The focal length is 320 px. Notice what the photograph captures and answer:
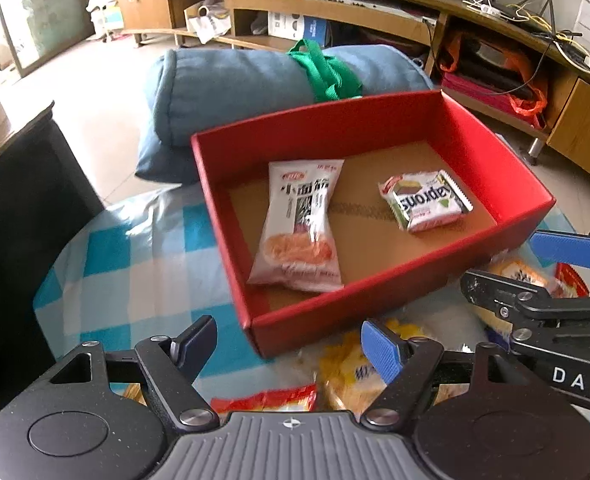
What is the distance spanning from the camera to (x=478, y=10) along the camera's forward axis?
0.579m

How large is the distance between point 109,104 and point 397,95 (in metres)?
1.124

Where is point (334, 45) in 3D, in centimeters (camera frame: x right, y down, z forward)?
(13.4, -65.1, 90.7)

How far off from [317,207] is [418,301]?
0.113m

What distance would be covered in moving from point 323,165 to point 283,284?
0.119 metres

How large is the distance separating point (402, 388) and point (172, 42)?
1755 millimetres

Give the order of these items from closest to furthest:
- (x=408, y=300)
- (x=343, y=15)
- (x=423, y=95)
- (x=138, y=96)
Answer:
(x=408, y=300) < (x=423, y=95) < (x=343, y=15) < (x=138, y=96)

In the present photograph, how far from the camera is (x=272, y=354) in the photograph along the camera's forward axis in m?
0.205

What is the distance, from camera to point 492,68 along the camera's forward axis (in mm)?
684

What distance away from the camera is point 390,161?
33.2 cm

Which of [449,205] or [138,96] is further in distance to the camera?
[138,96]

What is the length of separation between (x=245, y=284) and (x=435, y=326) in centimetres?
15.1

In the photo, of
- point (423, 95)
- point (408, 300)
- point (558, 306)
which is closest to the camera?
point (558, 306)

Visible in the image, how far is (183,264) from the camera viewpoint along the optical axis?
25.9 cm

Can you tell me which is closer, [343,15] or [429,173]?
[429,173]

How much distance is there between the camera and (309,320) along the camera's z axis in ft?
0.587

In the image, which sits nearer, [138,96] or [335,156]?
[335,156]

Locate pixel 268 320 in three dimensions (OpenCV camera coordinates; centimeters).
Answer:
(-1.4, 4.2, 16.1)

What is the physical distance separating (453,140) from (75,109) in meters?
1.363

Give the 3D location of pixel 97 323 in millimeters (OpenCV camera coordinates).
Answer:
(-170, 71, 228)

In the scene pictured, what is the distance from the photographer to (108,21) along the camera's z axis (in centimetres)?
139.2

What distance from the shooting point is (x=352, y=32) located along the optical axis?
35.59 inches

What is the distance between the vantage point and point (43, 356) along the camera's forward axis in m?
0.229
